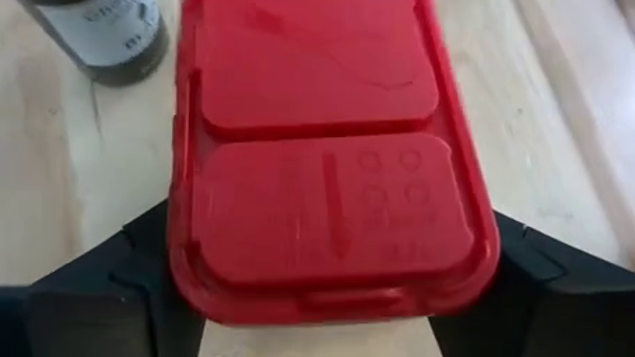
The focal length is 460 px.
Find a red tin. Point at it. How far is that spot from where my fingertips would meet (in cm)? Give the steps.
Where the fingertips would meet: pixel (321, 196), depth ≈ 10.9 cm
Red tin: pixel (329, 142), depth ≈ 6.9 cm
Forward = object depth − fingertip depth = 6.9 − 10.9 = -4.0 cm
Right of the fingertips ≈ -0.3 cm
Down from the fingertips ≈ -1.5 cm
Total distance = √(forward² + right² + down²) = √((-4.0)² + (-0.3)² + (-1.5)²) = 4.3 cm
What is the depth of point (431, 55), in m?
0.077
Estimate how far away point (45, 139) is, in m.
0.155
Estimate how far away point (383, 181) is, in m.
0.066
